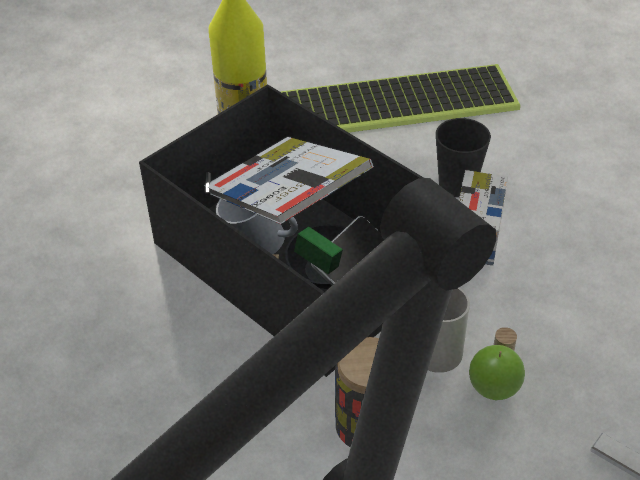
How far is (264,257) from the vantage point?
1.33 m

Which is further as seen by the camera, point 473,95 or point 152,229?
point 473,95

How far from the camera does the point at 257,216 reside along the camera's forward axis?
4.681ft

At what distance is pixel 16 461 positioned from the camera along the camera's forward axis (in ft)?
4.26

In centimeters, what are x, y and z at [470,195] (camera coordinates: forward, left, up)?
(153.2, -23.2, 6.8)

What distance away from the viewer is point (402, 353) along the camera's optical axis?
872mm

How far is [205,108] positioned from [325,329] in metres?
1.10

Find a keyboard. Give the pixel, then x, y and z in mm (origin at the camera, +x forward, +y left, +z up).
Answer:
(411, 98), at (1804, -166, 256)

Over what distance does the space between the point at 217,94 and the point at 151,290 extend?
0.36 metres

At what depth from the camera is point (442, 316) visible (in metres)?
0.86

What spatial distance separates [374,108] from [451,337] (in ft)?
1.92

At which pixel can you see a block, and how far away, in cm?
(318, 250), 137.2 cm

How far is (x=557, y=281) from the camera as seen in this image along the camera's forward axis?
4.944ft

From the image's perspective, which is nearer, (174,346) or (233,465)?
(233,465)

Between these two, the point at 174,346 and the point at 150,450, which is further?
the point at 174,346

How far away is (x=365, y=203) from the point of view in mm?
1556

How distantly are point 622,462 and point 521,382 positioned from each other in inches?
6.32

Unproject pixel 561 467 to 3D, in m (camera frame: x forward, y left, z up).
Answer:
(1.280, -0.311, -0.293)

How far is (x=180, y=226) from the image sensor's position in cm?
147.1
